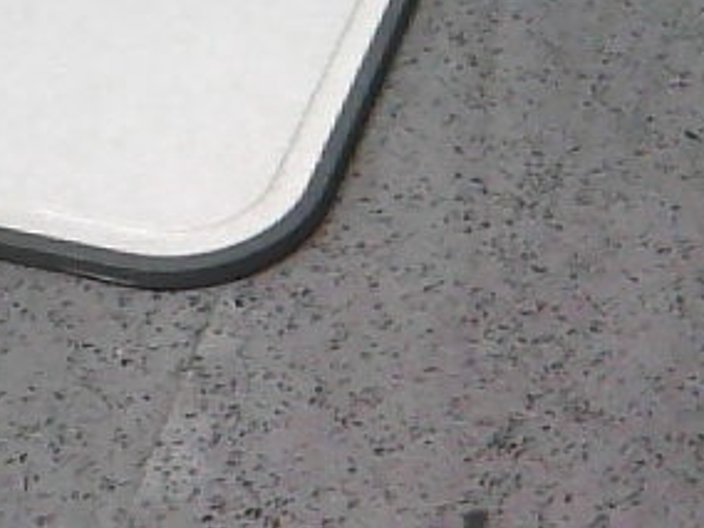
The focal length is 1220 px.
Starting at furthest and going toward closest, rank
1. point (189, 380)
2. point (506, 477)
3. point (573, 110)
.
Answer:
point (573, 110)
point (189, 380)
point (506, 477)

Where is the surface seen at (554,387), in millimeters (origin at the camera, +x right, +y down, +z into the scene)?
(52, 32, 310)

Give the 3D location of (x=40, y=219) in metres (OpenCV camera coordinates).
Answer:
(-0.085, -0.012, 0.344)

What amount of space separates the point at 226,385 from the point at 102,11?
0.155 m

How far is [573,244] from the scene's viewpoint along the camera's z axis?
34.4 centimetres

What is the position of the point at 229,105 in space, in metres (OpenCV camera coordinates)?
(-0.037, -0.048, 0.376)

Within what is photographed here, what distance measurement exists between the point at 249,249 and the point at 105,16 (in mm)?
118

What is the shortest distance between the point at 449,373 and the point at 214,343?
0.062 metres

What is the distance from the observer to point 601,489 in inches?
11.39

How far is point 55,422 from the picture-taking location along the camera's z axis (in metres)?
0.306

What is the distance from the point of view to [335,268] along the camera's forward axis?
33.9 cm

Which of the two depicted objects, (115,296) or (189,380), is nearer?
(189,380)

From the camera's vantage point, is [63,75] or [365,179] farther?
[63,75]

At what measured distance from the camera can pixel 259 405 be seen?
30.8 cm

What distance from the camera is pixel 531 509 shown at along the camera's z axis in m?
0.286

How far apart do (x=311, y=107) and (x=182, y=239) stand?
0.214 ft

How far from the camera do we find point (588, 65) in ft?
1.305

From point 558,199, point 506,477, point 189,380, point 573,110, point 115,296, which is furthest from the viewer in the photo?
point 573,110

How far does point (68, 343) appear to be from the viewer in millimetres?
323

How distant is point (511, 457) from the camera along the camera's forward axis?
296 millimetres

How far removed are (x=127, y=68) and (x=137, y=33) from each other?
0.059 feet

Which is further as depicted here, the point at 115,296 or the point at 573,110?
the point at 573,110
